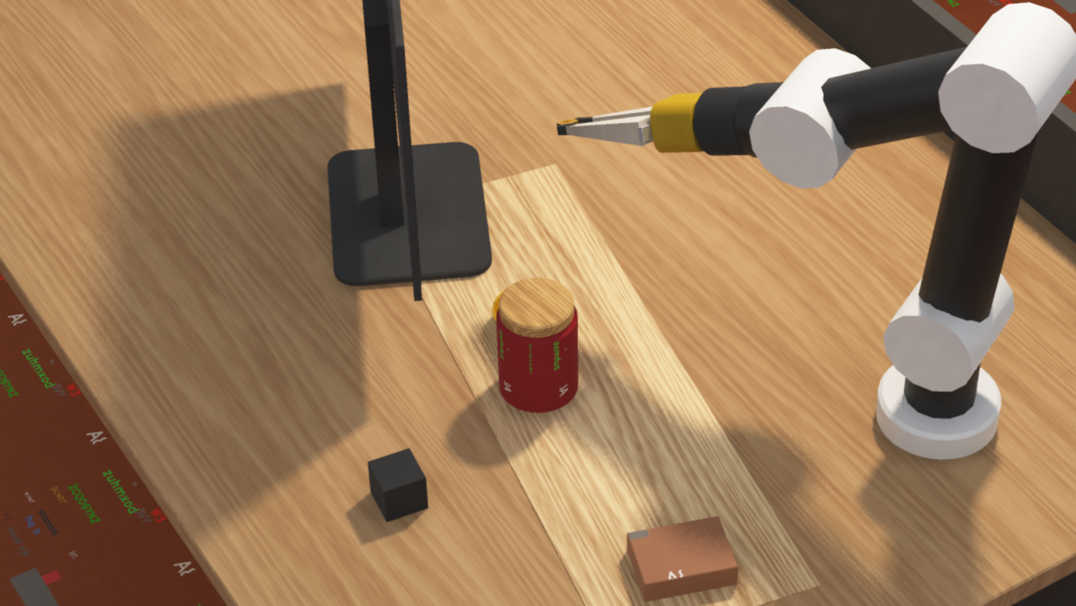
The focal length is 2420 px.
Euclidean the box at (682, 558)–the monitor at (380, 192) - 0.58 m
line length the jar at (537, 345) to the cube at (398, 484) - 0.19 m
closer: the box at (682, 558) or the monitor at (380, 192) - the box
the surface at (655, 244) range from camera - 2.62 m
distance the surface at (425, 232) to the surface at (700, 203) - 0.31 m
